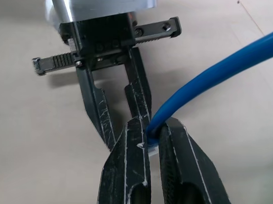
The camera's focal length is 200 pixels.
**Question:** Estimate the distance between the camera and pixel 72,12.
a. 0.138 m
b. 0.090 m
**Answer:** b. 0.090 m

**Question:** How far away does pixel 65,0 sit from the point where this was shot?
a. 0.043 m
b. 0.030 m
c. 0.088 m
d. 0.061 m
**Answer:** c. 0.088 m

**Question:** Judging by depth only, is pixel 34,122 nearer to the viewer than pixel 206,156?
a. Yes
b. No
**Answer:** b. No

**Question:** What is the Euclidean distance between pixel 179,24 and pixel 65,0?
a. 0.044 m
b. 0.084 m
**Answer:** b. 0.084 m

**Question:** So how far away from us is pixel 179,24 in this picture?
a. 0.143 m
b. 0.089 m
**Answer:** a. 0.143 m

